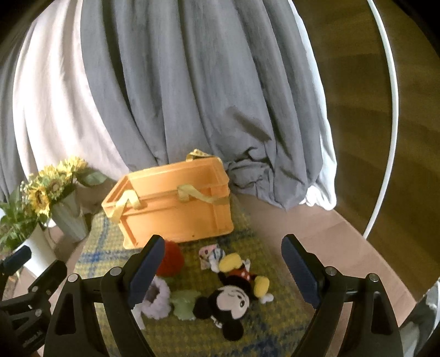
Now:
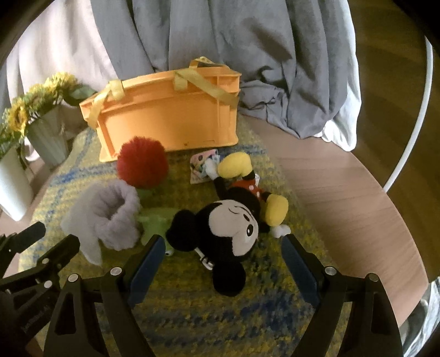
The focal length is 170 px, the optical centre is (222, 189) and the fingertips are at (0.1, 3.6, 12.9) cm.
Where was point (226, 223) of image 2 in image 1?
[227, 302]
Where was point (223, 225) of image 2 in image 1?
[225, 304]
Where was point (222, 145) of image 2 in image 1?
[221, 234]
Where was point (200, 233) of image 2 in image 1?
[212, 308]
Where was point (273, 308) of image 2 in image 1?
[263, 346]
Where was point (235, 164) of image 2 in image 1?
[230, 263]
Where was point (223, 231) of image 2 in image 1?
[225, 307]
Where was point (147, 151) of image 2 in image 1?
[167, 253]
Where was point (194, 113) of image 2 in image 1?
[196, 214]
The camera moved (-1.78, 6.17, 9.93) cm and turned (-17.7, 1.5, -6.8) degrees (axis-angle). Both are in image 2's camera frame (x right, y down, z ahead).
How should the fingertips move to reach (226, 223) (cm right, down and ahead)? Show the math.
Match in image 1: (227, 302)
Lens distortion: too large to triangulate
Depth by eye ≈ 13.7 cm
Right of the camera = (x - centre x) * depth / focal length = (226 - 222) * 13.7 / 170 = 0.3 cm
Down from the camera = (y - centre y) * depth / focal length = (223 - 189) * 13.7 / 170 = 2.7 cm
From the fingertips = (right, down, depth) - fingertips = (0.3, 2.7, 13.7) - (0.1, 3.6, 12.9) = (0.2, -0.9, 0.8) cm
Between the fingers? maybe
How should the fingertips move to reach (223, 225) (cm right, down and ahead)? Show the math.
Match in image 1: (225, 304)
Lens distortion: too large to triangulate
Depth by eye ≈ 13.5 cm
Right of the camera = (x - centre x) * depth / focal length = (223 - 222) * 13.5 / 170 = 0.1 cm
Down from the camera = (y - centre y) * depth / focal length = (225 - 189) * 13.5 / 170 = 2.9 cm
From the fingertips = (right, down, depth) - fingertips = (0.1, 2.9, 13.5) - (0.1, 3.6, 12.9) = (0.0, -0.7, 0.6) cm
Between the fingers? maybe
